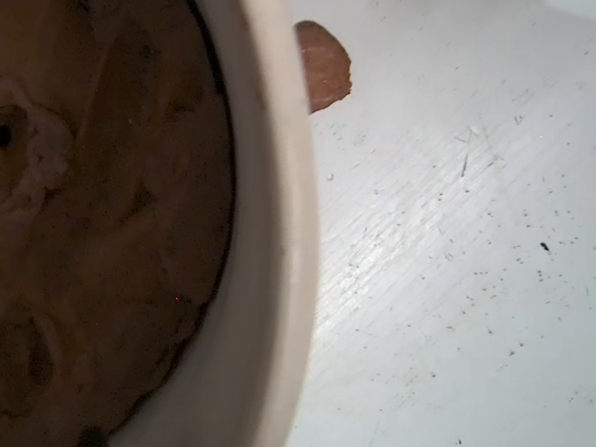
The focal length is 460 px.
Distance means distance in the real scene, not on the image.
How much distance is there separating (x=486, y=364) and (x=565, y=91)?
0.455ft

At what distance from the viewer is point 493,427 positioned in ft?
0.995

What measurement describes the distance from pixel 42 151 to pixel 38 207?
1.5cm

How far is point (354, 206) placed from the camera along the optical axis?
0.252 metres

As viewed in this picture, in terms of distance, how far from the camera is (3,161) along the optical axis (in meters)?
0.105

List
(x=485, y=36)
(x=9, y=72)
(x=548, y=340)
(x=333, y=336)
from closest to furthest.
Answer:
(x=9, y=72), (x=485, y=36), (x=333, y=336), (x=548, y=340)

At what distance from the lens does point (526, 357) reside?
0.296 meters

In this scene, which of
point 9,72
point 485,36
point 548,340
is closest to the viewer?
point 9,72

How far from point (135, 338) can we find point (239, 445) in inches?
2.31

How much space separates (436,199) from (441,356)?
84mm

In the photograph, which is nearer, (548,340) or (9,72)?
(9,72)

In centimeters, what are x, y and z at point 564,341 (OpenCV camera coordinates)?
(13.6, 5.8, 29.8)

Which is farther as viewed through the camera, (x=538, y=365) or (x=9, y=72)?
(x=538, y=365)

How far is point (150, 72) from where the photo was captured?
11.2 cm

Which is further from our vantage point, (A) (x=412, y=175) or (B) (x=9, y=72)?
(A) (x=412, y=175)

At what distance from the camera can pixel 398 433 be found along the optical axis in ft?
0.958

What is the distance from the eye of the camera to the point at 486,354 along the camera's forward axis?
0.290m

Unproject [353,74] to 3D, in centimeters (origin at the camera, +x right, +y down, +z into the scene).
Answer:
(2.4, -6.9, 23.5)

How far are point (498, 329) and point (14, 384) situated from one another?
24.9 centimetres

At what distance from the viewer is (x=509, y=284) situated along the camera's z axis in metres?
0.282

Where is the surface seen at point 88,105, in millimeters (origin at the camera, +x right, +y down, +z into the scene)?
(-55, -29, 110)

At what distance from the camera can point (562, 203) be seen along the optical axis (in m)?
0.277

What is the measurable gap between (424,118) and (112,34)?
17.7 cm
